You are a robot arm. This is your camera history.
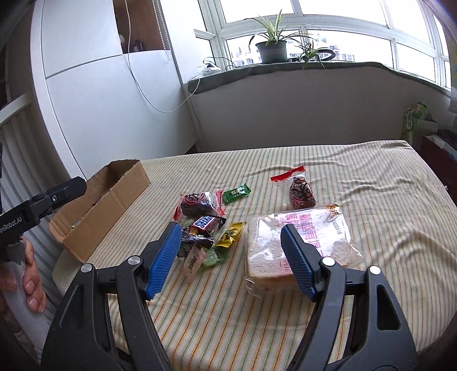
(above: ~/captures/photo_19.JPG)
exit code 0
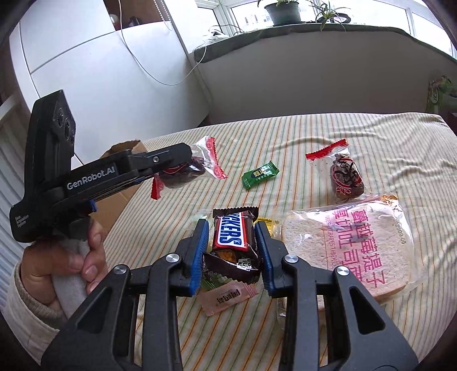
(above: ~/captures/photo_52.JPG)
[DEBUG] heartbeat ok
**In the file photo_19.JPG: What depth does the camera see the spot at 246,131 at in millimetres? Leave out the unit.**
792

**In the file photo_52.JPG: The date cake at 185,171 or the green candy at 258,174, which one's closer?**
date cake

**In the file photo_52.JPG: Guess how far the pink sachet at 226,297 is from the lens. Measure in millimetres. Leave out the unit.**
123

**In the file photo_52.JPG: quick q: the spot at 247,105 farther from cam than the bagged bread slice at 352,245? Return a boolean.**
true

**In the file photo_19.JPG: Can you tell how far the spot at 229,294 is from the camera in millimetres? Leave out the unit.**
156

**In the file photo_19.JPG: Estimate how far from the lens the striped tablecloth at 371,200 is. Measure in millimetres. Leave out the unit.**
196

